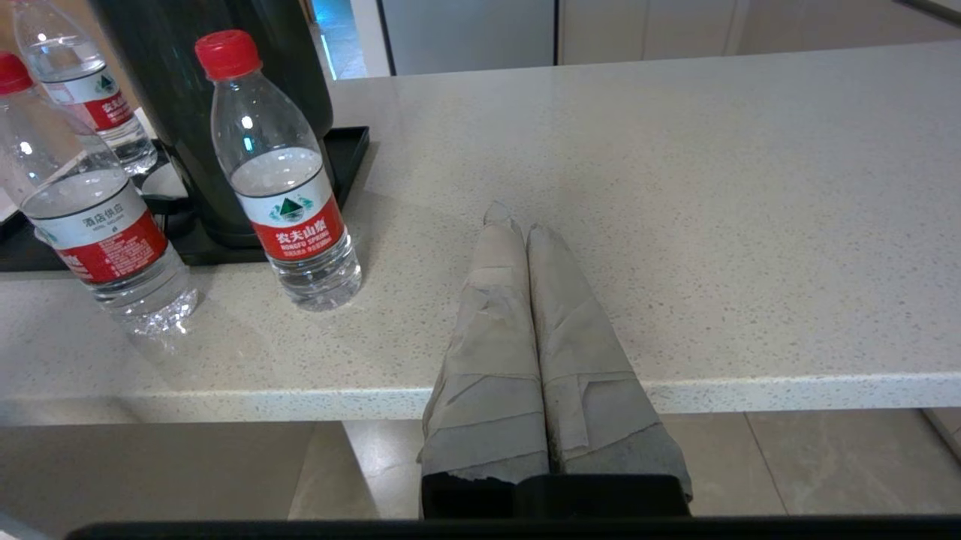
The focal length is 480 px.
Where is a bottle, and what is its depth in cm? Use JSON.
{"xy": [265, 141], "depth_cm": 29.4}
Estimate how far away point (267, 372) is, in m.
0.351
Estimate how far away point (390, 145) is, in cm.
58.4
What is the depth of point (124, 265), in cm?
34.6
